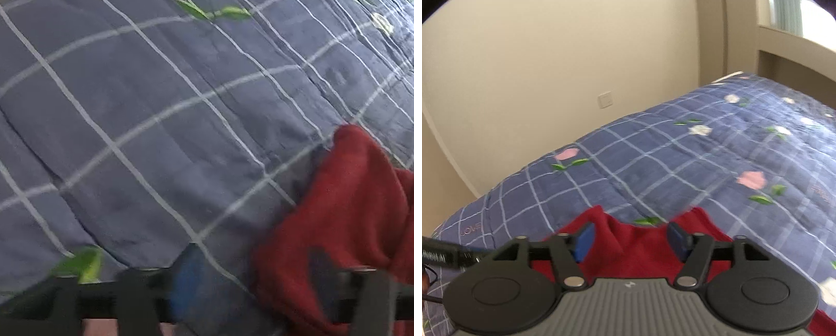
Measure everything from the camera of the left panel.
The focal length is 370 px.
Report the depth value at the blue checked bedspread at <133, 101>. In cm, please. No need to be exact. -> about 21 centimetres
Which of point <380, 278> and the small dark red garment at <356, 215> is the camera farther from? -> the small dark red garment at <356, 215>
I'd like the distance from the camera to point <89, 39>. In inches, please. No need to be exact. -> about 8 inches
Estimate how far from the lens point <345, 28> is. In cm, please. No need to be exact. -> about 36 centimetres
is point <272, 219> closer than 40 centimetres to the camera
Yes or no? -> yes
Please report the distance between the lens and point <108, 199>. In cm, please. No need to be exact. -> about 18 centimetres
